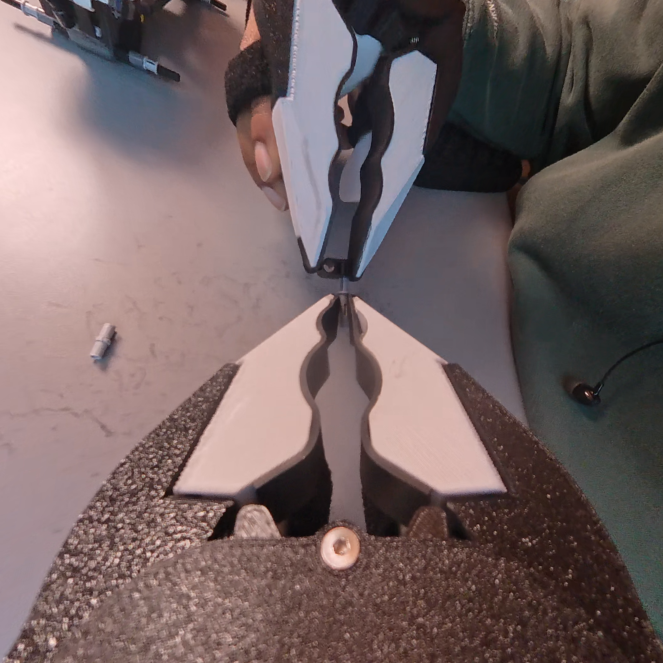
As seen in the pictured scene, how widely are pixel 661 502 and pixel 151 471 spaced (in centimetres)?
22.9

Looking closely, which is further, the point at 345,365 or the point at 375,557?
the point at 345,365

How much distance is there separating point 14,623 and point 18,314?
0.375ft

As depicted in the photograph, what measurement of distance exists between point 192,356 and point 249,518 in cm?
12.4

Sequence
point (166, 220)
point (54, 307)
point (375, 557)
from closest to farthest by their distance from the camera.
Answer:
1. point (375, 557)
2. point (54, 307)
3. point (166, 220)

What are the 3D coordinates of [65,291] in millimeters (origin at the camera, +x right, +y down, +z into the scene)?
(-121, -18, 163)

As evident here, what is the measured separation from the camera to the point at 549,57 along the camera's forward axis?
10.19 inches

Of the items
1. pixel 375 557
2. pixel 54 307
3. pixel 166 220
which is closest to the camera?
pixel 375 557

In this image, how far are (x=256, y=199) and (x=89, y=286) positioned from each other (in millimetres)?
109

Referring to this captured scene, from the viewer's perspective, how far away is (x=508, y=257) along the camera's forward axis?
0.29 metres

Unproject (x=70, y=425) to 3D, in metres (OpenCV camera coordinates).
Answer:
(-0.105, 0.038, 0.143)

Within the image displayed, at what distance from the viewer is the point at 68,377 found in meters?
0.15

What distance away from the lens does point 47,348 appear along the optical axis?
0.15 m

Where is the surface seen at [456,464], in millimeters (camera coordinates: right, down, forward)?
(26, 27, 67)

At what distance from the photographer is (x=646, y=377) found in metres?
0.18

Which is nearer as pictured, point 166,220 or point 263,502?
point 263,502

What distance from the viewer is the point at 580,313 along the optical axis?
0.22 m

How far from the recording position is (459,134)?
30.2 cm

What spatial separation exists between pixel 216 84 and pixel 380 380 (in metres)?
0.27

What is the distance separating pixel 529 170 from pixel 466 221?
0.13 metres

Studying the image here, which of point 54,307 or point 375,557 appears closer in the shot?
point 375,557

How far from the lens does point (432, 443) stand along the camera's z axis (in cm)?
7.2

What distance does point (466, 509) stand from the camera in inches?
2.36
